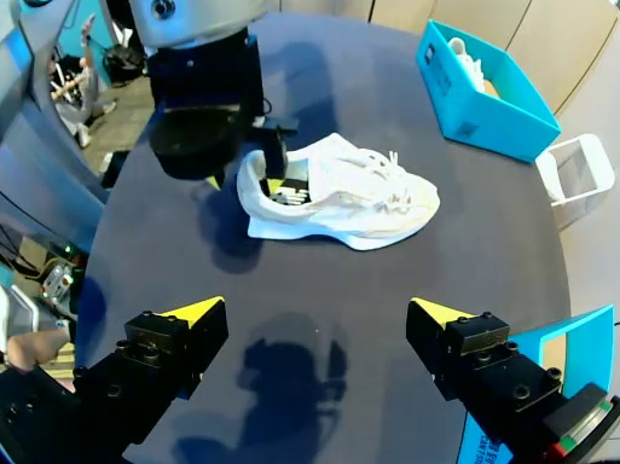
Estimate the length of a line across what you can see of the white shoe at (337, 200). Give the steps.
True span ≈ 12.4 cm
Edge pixels: (333, 237), (344, 139)
Span in pixels = √((344 - 333)² + (237 - 139)²) = 99 px
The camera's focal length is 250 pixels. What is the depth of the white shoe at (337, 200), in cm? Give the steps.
Depth = focal length · true span / span in pixels = 250 · 12.4 / 99 = 31.3 cm
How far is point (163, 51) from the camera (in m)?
0.12
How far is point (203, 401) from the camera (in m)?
0.24
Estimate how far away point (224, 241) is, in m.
0.35
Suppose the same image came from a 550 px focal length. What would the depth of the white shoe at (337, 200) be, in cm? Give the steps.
Depth = focal length · true span / span in pixels = 550 · 12.4 / 99 = 68.9 cm
